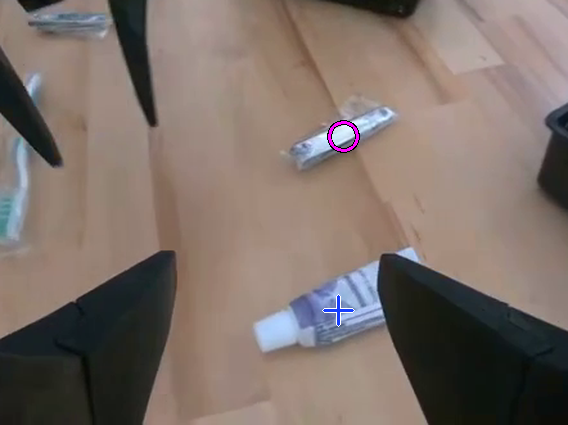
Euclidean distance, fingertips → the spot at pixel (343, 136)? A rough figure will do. ~0.18 m.
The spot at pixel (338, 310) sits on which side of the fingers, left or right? Right.
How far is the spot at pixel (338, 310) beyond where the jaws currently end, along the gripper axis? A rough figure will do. ~0.07 m.
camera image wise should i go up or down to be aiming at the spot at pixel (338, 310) Down.
